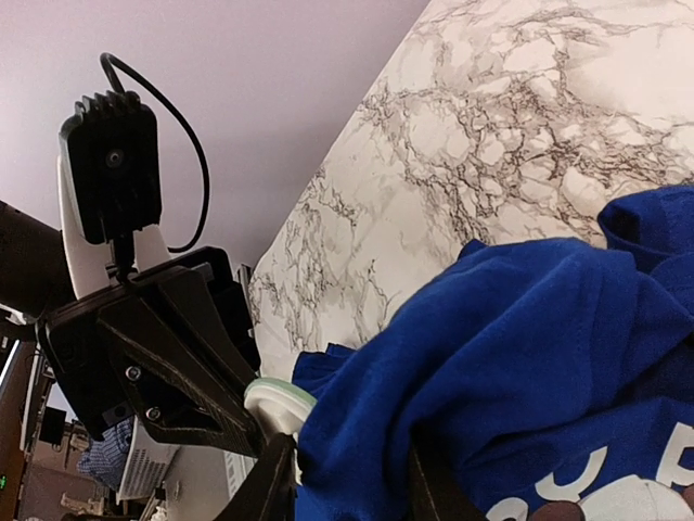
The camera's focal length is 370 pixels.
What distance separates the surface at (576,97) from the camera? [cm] 20.8 cm
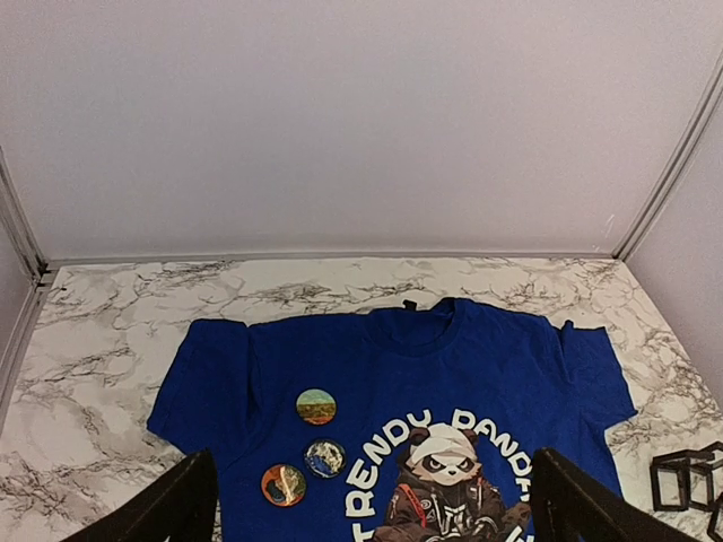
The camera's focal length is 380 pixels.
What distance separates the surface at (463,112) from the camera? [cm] 48.4 cm
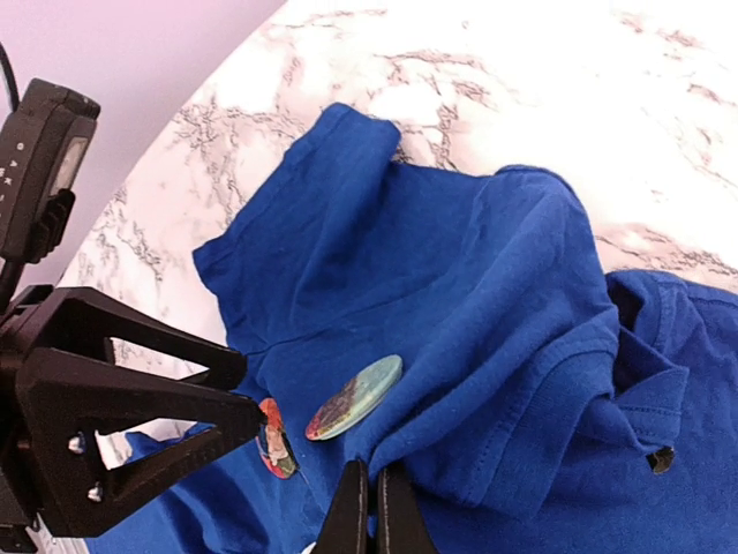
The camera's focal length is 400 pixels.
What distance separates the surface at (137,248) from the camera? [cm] 34.1 cm
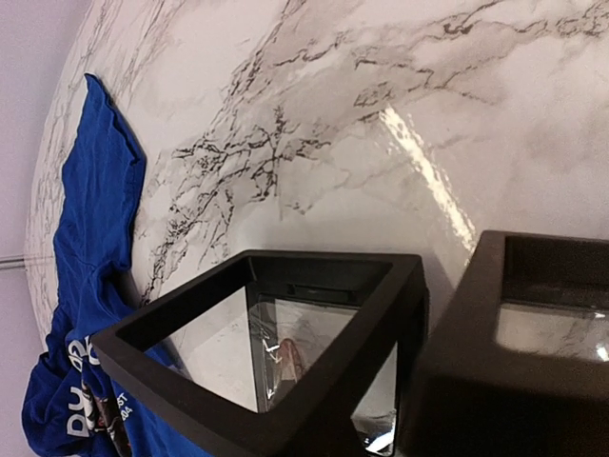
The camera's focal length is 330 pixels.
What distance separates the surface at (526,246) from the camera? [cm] 6.7 cm
